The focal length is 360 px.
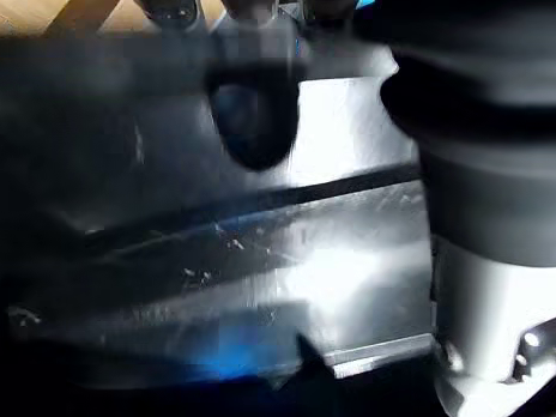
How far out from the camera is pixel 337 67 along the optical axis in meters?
0.13

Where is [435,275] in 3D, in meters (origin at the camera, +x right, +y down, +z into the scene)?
(0.038, 0.016, 0.084)

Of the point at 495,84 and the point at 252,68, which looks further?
the point at 252,68

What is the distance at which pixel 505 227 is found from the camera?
0.195 ft

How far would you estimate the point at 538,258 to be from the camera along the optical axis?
6.0cm

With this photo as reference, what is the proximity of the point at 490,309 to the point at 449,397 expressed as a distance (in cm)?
3.6

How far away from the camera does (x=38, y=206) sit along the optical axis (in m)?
0.16

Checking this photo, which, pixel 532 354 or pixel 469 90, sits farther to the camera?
pixel 532 354

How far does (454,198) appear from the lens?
0.207 ft

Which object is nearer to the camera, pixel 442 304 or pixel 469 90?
pixel 469 90

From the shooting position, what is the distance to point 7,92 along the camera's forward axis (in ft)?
0.48

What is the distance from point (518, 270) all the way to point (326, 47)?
0.10m

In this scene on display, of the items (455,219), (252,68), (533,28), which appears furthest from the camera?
(252,68)

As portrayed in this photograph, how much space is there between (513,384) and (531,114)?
67 millimetres

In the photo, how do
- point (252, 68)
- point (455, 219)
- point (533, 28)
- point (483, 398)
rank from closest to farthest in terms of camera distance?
1. point (533, 28)
2. point (455, 219)
3. point (483, 398)
4. point (252, 68)

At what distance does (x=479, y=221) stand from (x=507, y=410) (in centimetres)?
6.0

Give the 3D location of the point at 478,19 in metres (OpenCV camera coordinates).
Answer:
(0.027, -0.025, 0.046)

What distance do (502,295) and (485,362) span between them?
0.02 metres

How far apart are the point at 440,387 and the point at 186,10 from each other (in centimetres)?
13.7

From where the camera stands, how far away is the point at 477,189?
5.8 cm

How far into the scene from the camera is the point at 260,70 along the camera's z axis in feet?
0.45

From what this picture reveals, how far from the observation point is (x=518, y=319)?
71mm

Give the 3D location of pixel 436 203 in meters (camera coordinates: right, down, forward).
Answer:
(0.031, -0.001, 0.069)
